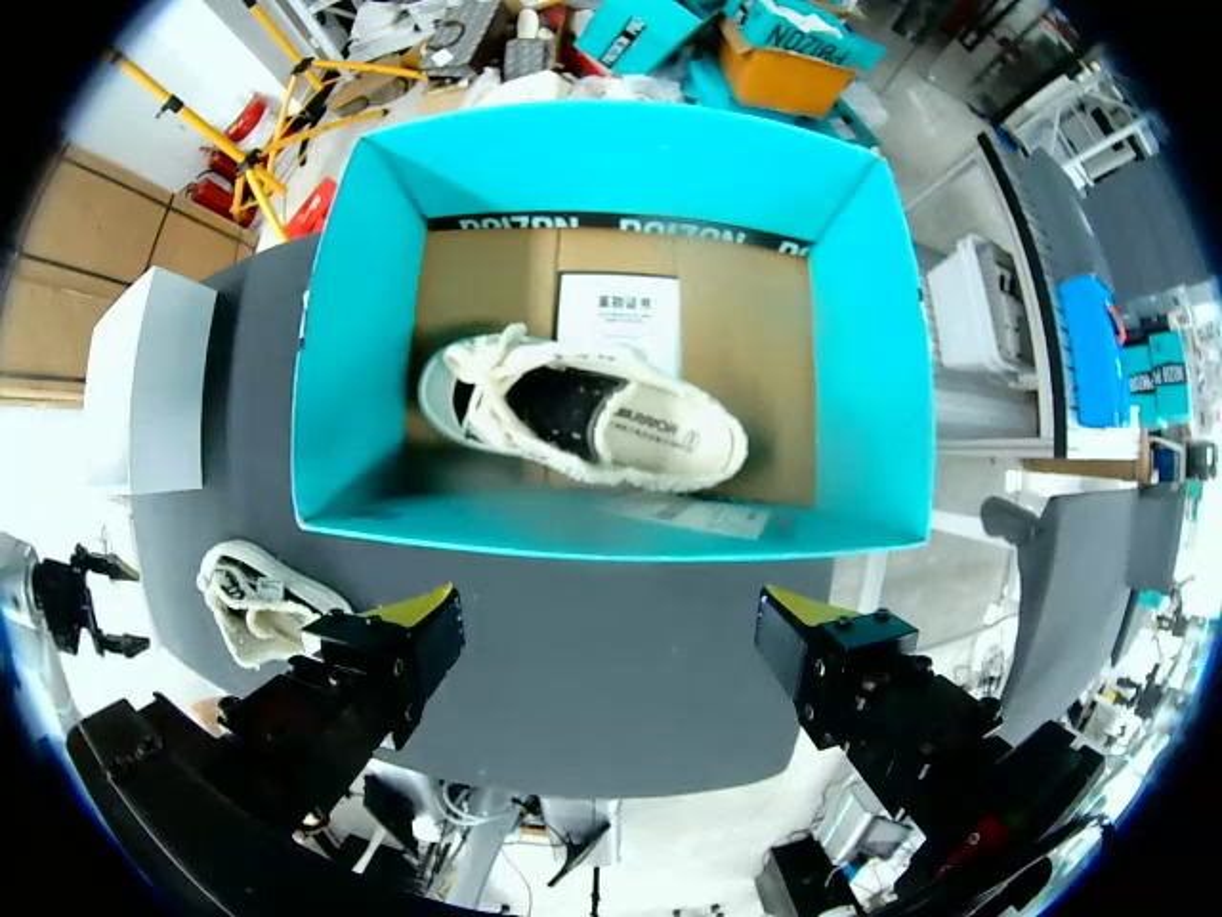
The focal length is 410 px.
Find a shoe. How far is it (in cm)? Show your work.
Pixel: (604, 419)
Edge pixels: (568, 476), (599, 352)
Size in the image = √((599 - 568)² + (476 - 352)²) = 128 px
Real size ≈ 8.3 cm
Distance from the camera = focal length · real size / size in the image = 410 · 8.3 / 128 = 26.6 cm
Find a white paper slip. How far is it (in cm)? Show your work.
Pixel: (604, 310)
Edge pixels: (557, 318), (677, 326)
Size in the image = √((677 - 557)² + (326 - 318)²) = 120 px
Real size ≈ 10.7 cm
Distance from the camera = focal length · real size / size in the image = 410 · 10.7 / 120 = 36.6 cm
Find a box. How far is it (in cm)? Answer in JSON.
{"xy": [430, 176], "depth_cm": 25.2}
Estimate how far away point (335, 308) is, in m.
0.215
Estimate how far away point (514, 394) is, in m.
0.281
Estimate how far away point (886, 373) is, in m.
0.240
